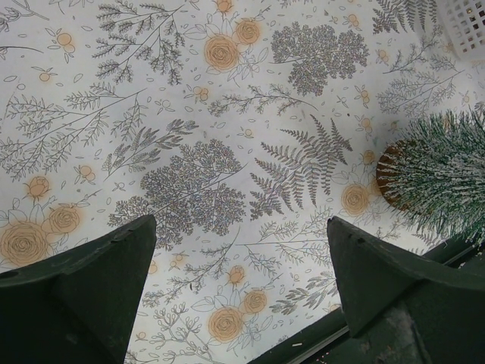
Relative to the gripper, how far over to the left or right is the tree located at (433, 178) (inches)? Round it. 7 in to the right
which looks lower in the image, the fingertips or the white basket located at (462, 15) The fingertips
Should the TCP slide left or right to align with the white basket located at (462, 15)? Right
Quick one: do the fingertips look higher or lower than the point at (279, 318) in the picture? Higher
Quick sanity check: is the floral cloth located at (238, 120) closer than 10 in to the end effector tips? Yes
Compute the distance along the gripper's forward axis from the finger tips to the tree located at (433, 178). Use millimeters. 106 mm
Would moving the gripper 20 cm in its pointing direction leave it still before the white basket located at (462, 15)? Yes
